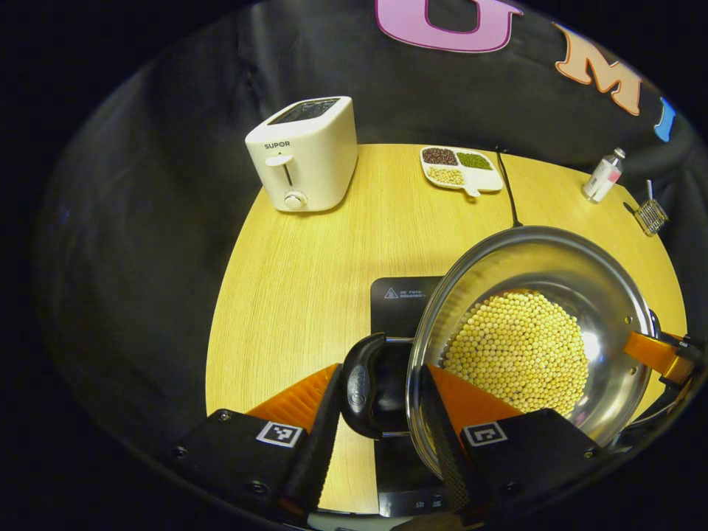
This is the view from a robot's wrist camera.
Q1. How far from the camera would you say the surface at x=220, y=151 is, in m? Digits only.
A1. 0.358

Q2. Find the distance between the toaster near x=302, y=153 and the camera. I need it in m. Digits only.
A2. 0.260

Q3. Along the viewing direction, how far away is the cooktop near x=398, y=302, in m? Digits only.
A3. 0.227

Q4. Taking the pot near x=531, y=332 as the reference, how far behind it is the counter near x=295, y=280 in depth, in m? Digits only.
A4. 0.145

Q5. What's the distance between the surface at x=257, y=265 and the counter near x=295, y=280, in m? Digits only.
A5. 0.071

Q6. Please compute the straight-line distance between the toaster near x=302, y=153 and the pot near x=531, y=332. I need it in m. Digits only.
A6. 0.336

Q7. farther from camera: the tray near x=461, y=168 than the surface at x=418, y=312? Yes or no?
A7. Yes

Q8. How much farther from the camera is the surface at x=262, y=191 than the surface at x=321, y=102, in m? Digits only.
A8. 0.087

